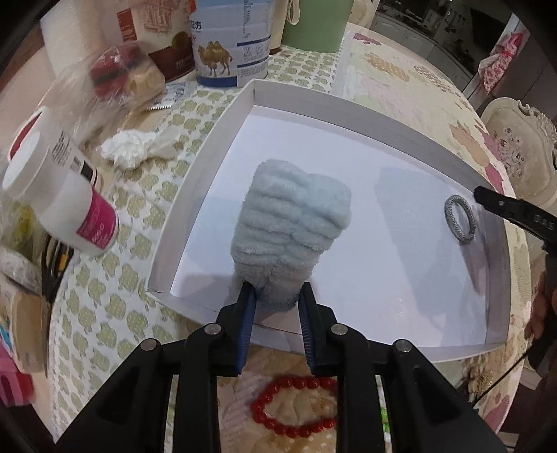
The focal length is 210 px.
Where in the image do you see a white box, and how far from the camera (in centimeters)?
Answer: <195, 195>, 14.1cm
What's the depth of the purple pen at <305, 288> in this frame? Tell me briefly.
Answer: This image doesn't seem to have a purple pen in it.
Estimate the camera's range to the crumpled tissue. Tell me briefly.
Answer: The depth is 13.8cm.
